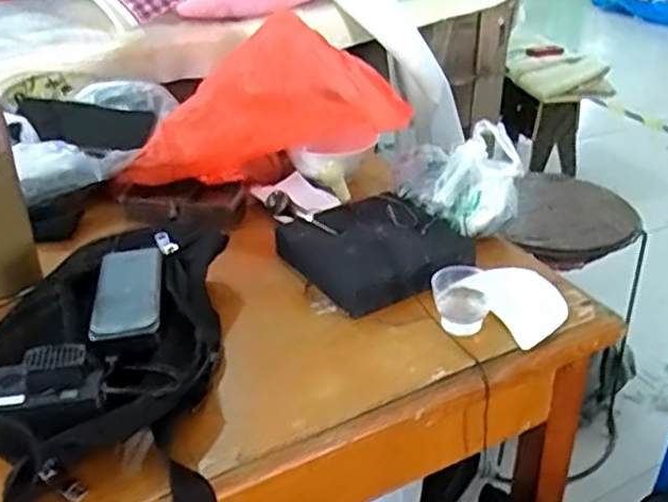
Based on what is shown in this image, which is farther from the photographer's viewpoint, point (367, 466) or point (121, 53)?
point (121, 53)

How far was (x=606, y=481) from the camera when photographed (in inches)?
46.42

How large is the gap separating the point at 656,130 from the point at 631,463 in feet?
5.55

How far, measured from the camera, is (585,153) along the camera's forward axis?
2.32 metres

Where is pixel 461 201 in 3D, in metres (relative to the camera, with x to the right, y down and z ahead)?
(0.132, -0.051, 0.728)

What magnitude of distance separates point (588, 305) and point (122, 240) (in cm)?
43.6

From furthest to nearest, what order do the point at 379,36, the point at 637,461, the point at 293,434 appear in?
1. the point at 637,461
2. the point at 379,36
3. the point at 293,434

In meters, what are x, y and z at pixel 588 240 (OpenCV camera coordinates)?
(0.392, -0.016, 1.068)

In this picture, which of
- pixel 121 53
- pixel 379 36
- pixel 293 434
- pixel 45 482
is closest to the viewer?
pixel 45 482

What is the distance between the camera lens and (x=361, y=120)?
0.80 m

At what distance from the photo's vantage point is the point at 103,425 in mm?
485

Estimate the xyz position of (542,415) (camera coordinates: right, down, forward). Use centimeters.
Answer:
(20.3, 16.0, 67.9)

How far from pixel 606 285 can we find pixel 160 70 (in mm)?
746

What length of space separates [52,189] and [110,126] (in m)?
0.13

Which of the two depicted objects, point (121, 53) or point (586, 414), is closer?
point (121, 53)

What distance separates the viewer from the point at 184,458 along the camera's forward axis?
0.49m

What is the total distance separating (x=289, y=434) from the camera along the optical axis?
20.63 inches

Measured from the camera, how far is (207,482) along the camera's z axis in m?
0.49

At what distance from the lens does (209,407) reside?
0.53m

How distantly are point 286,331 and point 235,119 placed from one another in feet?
0.92

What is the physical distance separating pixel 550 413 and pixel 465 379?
17.1 centimetres

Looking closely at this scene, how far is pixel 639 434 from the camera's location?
1.27 m

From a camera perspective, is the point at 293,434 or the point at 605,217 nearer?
the point at 293,434
